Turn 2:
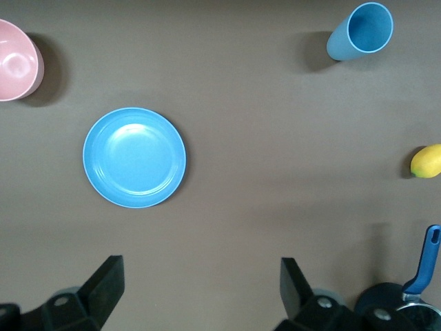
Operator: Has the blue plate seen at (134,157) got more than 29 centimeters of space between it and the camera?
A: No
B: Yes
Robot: B
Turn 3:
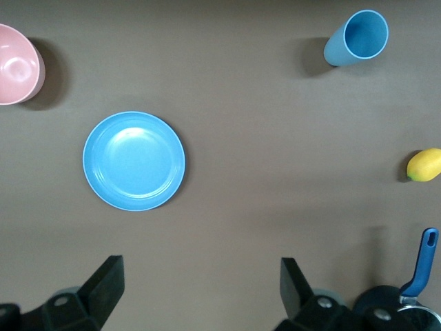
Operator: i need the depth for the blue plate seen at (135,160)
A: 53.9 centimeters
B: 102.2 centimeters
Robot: A
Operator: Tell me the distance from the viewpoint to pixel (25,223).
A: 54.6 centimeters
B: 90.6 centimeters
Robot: A
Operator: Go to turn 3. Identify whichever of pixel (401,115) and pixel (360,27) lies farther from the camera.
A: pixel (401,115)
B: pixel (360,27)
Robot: A
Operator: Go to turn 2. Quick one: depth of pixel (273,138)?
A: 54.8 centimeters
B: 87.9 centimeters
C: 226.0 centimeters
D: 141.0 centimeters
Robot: A
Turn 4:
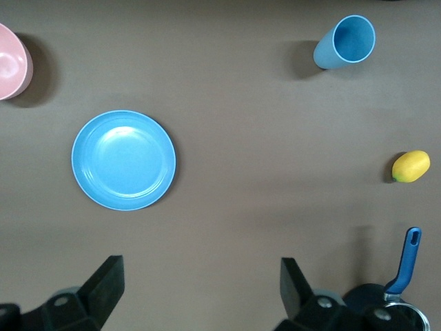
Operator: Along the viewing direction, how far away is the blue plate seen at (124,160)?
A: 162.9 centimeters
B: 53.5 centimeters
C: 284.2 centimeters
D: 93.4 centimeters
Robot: B
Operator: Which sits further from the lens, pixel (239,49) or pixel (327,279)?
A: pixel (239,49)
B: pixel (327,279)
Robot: B
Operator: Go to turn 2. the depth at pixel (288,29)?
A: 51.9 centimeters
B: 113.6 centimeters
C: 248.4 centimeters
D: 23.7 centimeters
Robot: A
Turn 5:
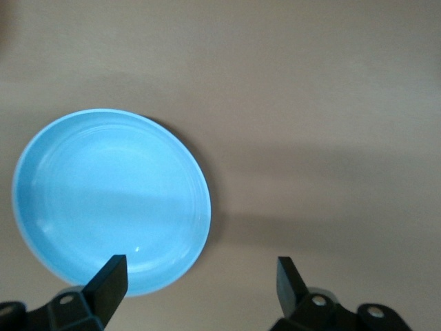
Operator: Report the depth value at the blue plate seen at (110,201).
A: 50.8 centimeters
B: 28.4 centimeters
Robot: B
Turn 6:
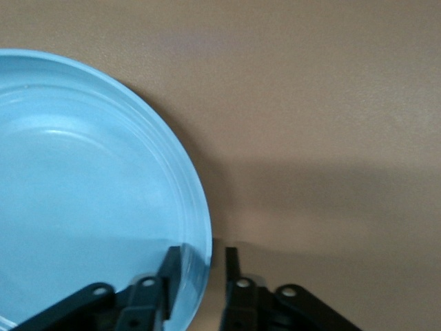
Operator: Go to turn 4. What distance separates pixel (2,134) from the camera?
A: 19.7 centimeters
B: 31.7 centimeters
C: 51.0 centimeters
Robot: C
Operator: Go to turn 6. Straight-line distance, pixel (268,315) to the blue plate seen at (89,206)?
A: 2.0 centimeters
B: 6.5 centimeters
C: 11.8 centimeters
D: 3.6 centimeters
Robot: C
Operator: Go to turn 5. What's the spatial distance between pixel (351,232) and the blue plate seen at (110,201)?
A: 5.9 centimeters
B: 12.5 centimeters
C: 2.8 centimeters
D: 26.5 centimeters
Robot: D
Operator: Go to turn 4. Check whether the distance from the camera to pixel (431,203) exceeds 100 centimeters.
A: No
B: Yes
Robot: A
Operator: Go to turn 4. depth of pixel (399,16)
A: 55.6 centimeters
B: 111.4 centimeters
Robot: A
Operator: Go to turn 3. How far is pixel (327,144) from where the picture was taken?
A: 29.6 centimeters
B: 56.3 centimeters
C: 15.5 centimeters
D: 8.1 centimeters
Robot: B
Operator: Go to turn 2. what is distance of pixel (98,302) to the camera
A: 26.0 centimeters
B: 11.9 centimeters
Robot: B
